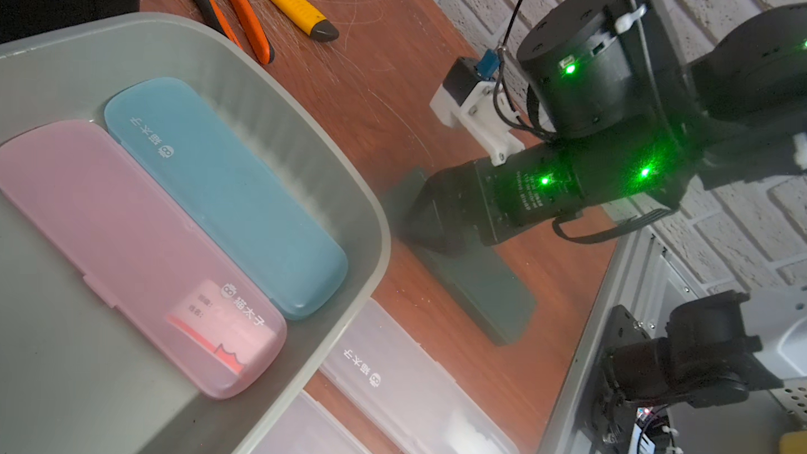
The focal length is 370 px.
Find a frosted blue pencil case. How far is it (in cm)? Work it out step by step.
Location: (162, 120)
Edge pixels: (196, 221), (260, 159)
Span in pixels = sqrt((260 - 196)^2 + (221 - 159)^2) = 89 px
Physical span: about 7.6 cm
Depth = focal length * physical span / span in pixels = 370 * 7.6 / 89 = 31.6 cm
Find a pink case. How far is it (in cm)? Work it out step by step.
Location: (147, 259)
Edge pixels: (26, 133), (258, 375)
Span in pixels = sqrt((258 - 26)^2 + (375 - 133)^2) = 335 px
Physical span: about 22.0 cm
Depth = focal length * physical span / span in pixels = 370 * 22.0 / 335 = 24.3 cm
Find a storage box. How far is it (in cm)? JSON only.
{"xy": [21, 417], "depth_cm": 21.2}
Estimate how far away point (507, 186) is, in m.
0.303
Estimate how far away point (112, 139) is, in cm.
28.0
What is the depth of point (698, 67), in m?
0.224
